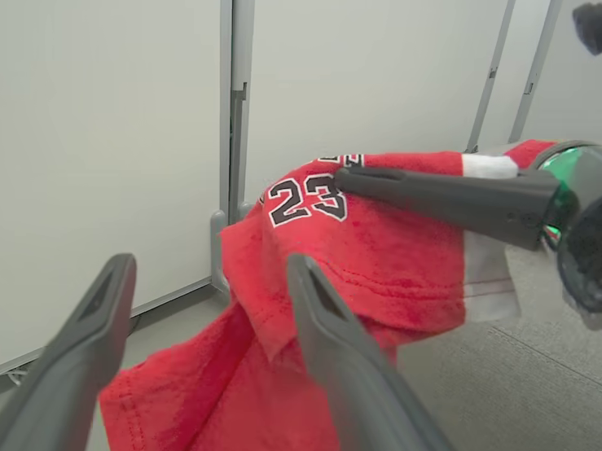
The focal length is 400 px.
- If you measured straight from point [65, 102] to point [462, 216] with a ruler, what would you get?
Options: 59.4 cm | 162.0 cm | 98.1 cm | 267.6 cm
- 59.4 cm
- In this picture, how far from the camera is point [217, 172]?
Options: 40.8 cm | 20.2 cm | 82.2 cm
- 82.2 cm
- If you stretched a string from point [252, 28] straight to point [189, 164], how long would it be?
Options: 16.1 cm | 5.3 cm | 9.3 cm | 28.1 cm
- 28.1 cm
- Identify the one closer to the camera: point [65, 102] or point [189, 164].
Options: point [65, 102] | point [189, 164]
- point [65, 102]
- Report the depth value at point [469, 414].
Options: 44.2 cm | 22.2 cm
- 44.2 cm
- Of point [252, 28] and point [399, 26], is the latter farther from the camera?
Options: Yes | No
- Yes
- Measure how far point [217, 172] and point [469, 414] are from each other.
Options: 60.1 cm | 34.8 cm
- 60.1 cm
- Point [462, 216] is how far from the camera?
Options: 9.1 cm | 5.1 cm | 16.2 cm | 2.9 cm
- 16.2 cm
